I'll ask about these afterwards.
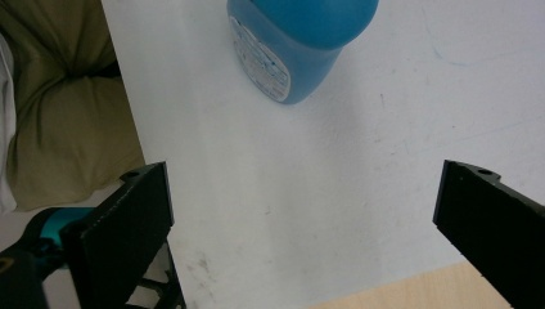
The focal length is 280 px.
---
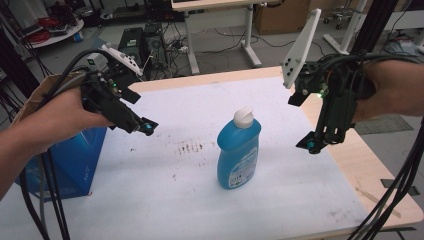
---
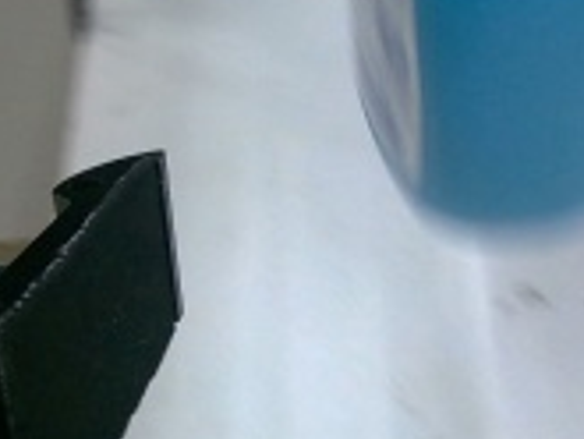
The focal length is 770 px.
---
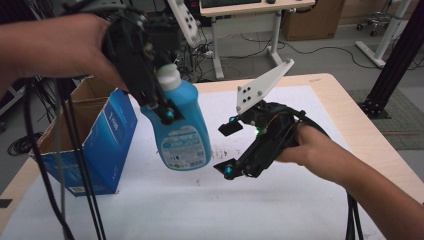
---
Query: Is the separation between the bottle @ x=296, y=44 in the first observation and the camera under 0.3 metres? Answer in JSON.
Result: {"answer": true}
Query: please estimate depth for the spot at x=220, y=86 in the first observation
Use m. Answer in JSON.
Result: {"answer_m": 0.264}
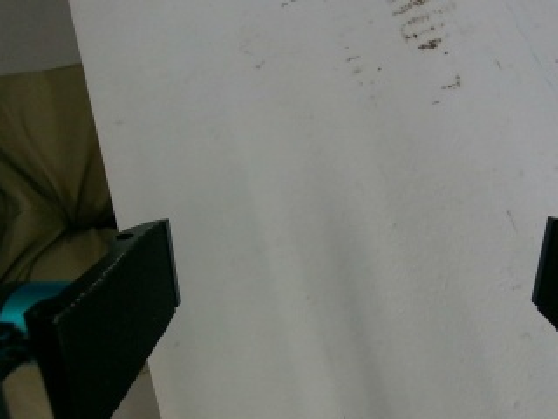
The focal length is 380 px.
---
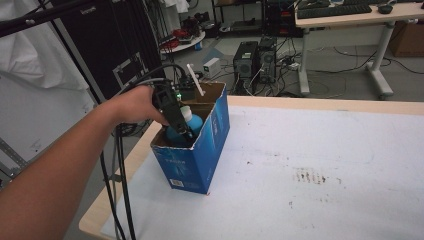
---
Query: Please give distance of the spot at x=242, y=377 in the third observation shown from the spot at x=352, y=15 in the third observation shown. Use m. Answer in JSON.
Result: {"answer_m": 0.161}
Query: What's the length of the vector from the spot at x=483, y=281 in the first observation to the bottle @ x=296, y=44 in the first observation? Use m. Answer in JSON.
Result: {"answer_m": 0.328}
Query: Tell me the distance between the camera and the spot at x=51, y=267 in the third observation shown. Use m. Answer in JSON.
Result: {"answer_m": 0.073}
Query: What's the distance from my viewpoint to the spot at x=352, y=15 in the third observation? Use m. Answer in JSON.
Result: {"answer_m": 0.328}
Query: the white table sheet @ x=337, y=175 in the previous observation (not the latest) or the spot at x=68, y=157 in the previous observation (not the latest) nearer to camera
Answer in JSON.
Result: {"answer": "white table sheet @ x=337, y=175 in the previous observation (not the latest)"}
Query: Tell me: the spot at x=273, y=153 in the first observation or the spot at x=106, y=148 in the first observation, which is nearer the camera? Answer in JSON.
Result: {"answer": "spot at x=273, y=153 in the first observation"}
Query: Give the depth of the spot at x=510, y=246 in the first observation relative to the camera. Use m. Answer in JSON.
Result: {"answer_m": 0.069}
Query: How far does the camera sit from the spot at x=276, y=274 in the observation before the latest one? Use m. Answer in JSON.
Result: {"answer_m": 0.234}
